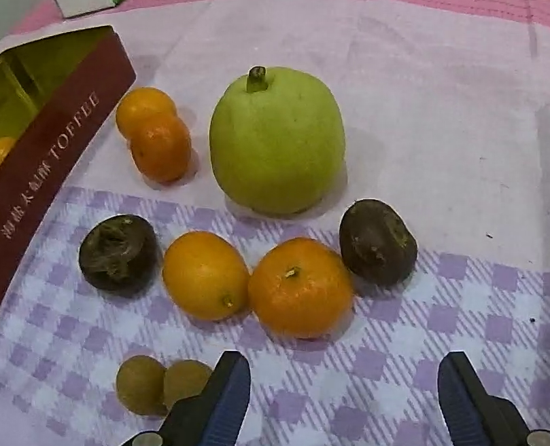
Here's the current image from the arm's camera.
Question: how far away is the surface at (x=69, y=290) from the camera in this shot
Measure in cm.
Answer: About 20.9cm from the camera.

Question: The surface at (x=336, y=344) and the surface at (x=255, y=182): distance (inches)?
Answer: approx 3.0in

